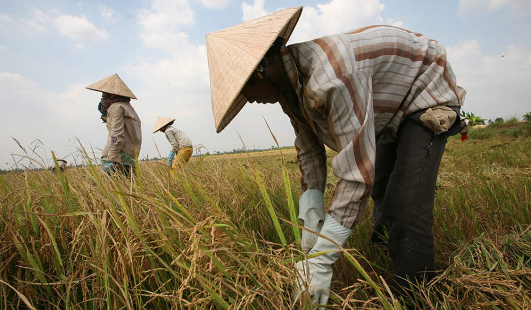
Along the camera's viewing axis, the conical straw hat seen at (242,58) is 96 cm out.
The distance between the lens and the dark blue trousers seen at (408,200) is 101 cm.
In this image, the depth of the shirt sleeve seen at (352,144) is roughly 89 cm.
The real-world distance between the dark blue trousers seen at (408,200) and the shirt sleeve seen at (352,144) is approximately 30 cm.
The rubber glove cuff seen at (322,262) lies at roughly 90 cm from the camera.
